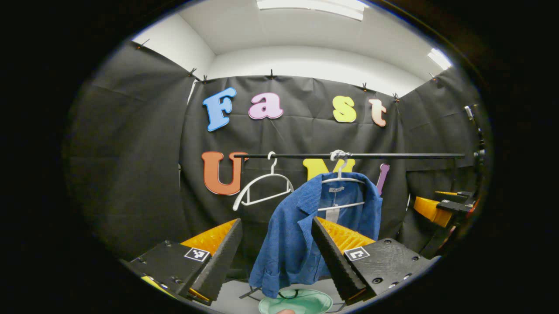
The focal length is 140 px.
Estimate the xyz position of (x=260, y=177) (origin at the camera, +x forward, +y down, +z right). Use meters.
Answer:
(0.411, 0.062, -0.054)

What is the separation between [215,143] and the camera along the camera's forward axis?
75.9cm

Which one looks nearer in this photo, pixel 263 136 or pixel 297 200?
pixel 297 200

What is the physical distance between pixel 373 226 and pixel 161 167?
944 millimetres

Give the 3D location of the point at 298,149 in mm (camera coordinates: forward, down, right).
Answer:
(761, -64, 110)

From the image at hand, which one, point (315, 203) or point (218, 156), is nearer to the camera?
point (315, 203)

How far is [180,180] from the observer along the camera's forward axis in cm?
71.6

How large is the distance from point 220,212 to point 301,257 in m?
0.605

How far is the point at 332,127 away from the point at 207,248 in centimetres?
85.4

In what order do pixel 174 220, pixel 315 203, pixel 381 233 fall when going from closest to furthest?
pixel 315 203
pixel 174 220
pixel 381 233

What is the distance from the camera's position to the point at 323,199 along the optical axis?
351 millimetres

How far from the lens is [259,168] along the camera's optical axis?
2.478ft

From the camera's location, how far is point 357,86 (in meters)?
0.840

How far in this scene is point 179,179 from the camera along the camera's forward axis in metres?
0.661

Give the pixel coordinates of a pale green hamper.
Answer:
(301, 302)

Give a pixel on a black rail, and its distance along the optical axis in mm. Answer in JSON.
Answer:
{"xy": [393, 155], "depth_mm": 273}

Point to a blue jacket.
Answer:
(301, 231)

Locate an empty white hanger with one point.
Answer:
(262, 187)

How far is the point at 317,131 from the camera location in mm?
776

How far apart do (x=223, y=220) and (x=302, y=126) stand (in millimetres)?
792

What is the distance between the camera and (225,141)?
760 millimetres
